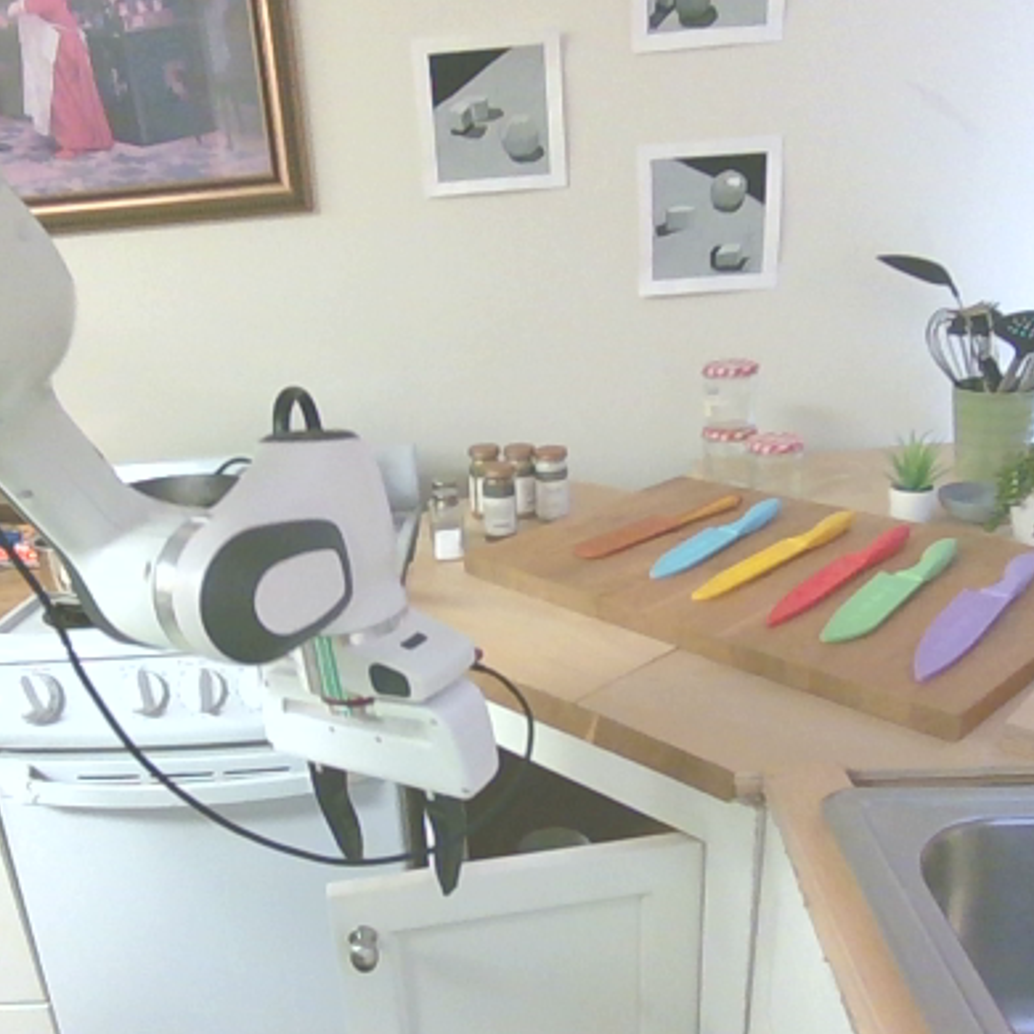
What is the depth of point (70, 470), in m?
0.64
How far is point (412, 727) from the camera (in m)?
0.72
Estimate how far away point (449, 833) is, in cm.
76.8
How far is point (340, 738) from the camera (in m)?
0.77
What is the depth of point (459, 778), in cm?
70.5
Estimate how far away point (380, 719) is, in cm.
73.8
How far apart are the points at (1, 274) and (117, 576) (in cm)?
22.9
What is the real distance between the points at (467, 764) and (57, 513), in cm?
30.8
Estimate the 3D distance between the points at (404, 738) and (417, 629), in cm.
7.6
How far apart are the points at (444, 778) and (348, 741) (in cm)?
8.7
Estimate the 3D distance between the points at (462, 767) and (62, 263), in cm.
38.8
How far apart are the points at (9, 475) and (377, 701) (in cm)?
27.2
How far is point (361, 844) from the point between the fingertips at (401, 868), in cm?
4.2
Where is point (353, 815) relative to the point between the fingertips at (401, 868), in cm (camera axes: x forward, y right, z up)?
1.0, -3.8, 4.0
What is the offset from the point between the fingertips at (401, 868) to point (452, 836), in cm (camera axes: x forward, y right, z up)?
-4.4, 3.9, 3.4
